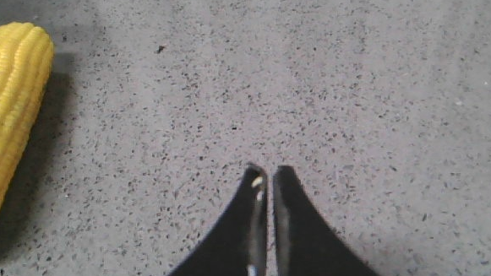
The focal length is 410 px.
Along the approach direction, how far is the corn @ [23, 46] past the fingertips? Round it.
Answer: 15 cm
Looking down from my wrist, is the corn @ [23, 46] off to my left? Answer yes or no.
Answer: yes
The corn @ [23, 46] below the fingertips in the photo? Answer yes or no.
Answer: no
